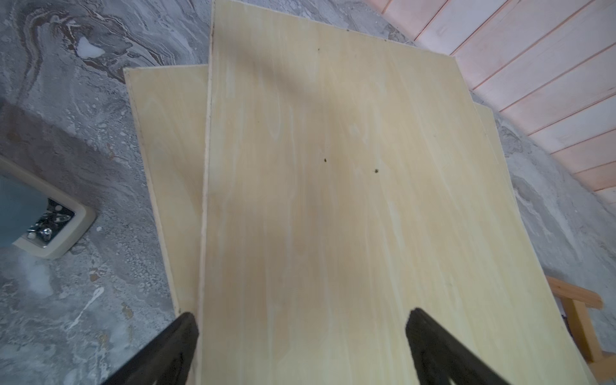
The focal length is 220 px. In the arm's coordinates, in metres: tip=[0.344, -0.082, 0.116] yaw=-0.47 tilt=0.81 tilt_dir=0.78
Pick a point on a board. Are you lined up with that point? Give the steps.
Board: at (362, 221)
Where the gripper would land if lowered straight down: (274, 299)
Gap right in the picture: about 0.067 m
Gap up in the picture: about 0.053 m
Picture right, in the arm's axes = (cos(yaw), sin(yaw)) = (cos(-0.47), sin(-0.47)) = (0.892, -0.453)
Picture up, in the arm's axes = (-sin(yaw), cos(yaw)) = (0.453, 0.892)
Move = gap right * picture right + gap up * picture up = 0.067 * (0.892, -0.453) + 0.053 * (0.453, 0.892) = (0.084, 0.017) m
Goal = tip + move = (0.344, -0.082) + (0.084, 0.017) = (0.428, -0.065) m
Length of the move = sqrt(0.084^2 + 0.017^2) = 0.086 m
Lined up (within 0.02 m)? 0.086 >= 0.02, so no
